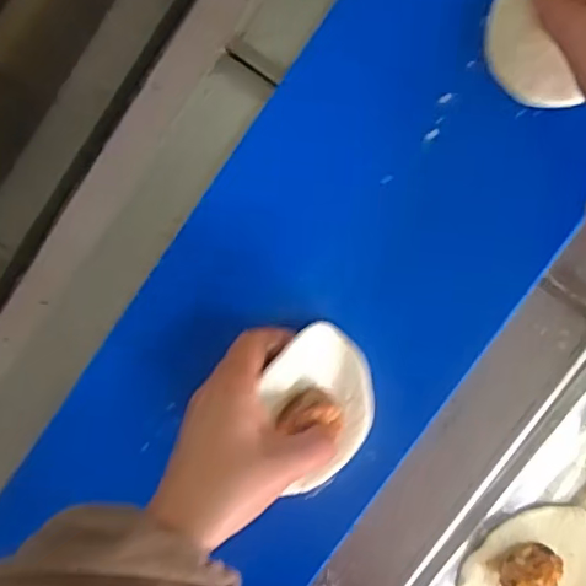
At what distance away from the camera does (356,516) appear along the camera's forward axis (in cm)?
41.2

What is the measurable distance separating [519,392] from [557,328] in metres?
0.045

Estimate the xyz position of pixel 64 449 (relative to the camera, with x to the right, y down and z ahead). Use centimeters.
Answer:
(-14.7, 10.4, 44.8)

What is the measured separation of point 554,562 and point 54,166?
2.420ft

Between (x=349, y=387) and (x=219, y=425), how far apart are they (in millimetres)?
94

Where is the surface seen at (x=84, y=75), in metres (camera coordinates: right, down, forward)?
(-0.245, -0.252, 0.883)

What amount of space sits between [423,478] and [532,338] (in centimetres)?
10.9

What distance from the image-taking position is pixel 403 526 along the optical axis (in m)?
0.410

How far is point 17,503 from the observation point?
43.9cm

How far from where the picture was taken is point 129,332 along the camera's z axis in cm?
44.9

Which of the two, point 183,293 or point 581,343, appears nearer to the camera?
point 581,343

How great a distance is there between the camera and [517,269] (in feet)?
1.362

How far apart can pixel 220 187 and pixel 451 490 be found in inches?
9.37

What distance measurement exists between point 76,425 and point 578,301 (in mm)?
325

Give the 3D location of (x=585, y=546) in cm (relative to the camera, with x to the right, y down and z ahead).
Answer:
(19.6, 17.0, 42.8)

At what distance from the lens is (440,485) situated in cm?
41.0

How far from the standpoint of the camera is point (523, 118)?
413mm

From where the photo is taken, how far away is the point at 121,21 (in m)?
0.865

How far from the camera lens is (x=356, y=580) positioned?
16.25 inches
